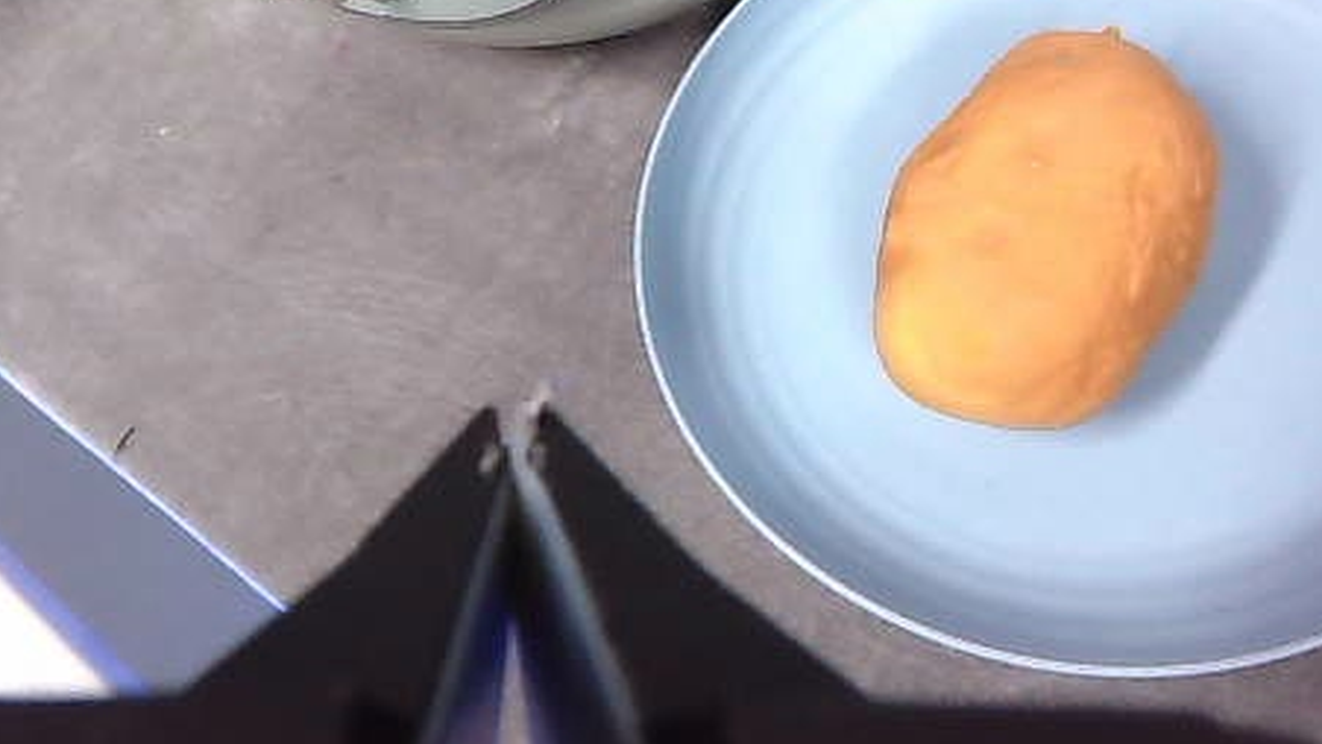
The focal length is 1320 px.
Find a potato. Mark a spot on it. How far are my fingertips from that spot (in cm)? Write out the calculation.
Where the fingertips would meet: pixel (514, 441), depth ≈ 13.4 cm
Potato: pixel (1050, 218), depth ≈ 26.4 cm
Ahead = object depth - fingertip depth = 26.4 - 13.4 = 13.0 cm
Right of the fingertips ≈ 10.7 cm
Down from the fingertips ≈ -2.0 cm
Distance = sqrt(ahead^2 + right^2 + down^2) = sqrt(13.0^2 + 10.7^2 + (-2.0)^2) = 17.0 cm
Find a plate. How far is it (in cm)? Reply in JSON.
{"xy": [1232, 519], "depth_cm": 27.6}
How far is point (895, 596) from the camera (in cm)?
28.5
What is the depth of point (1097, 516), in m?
0.286
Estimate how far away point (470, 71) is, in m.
0.408
